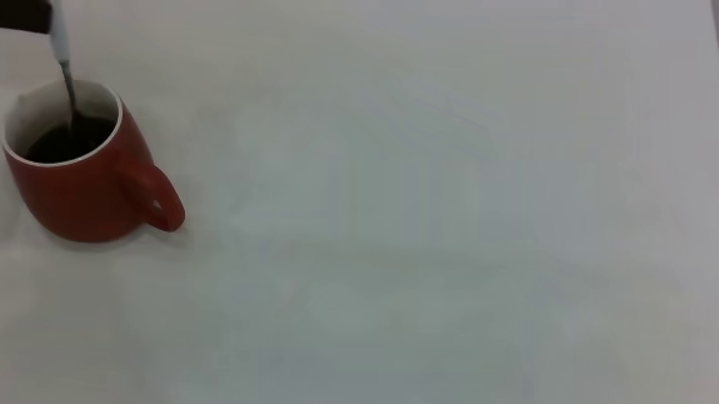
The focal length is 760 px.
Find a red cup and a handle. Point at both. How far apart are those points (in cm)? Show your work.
Red cup: at (96, 196), depth ≈ 53.0 cm
Handle: at (144, 175), depth ≈ 52.7 cm
Difference in the image plane ≈ 3.6 cm
Depth difference = 53.0 - 52.7 = 0.3 cm
Straight-line distance = √(difference in the image plane² + depth difference²) = √(3.6² + 0.3²) = 3.6 cm
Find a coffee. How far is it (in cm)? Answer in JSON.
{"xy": [60, 144], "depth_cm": 55.9}
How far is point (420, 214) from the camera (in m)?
0.596
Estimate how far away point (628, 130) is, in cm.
64.0
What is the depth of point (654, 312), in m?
0.558
